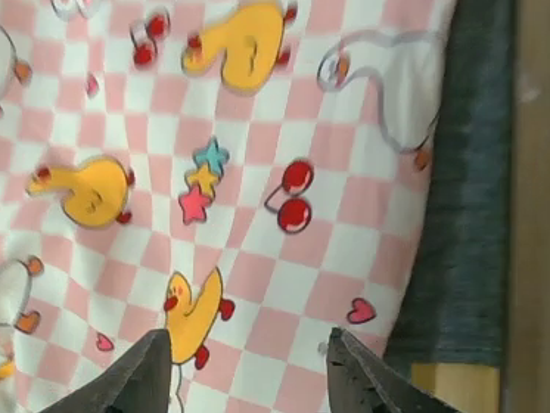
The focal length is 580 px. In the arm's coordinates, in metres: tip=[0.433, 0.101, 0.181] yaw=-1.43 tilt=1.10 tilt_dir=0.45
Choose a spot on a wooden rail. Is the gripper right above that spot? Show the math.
Wooden rail: at (541, 139)
Where the gripper would land: (317, 343)
Offset right in the image ≈ 0.069 m
Offset up in the image ≈ 0.058 m
Image right, in the arm's axes = (cos(yaw), sin(yaw)) = (cos(-1.43), sin(-1.43)) = (0.140, -0.990)
Image up, in the arm's axes = (-sin(yaw), cos(yaw)) = (0.990, 0.140)
Move = offset right × image right + offset up × image up = 0.069 × (0.140, -0.990) + 0.058 × (0.990, 0.140) = (0.067, -0.060) m
Goal = tip + move = (0.433, 0.101) + (0.067, -0.060) = (0.500, 0.041) m
Distance to move = √(0.067² + (-0.060)²) = 0.090 m
Lined up (within 0.02 m)? 0.090 ≥ 0.02, so no
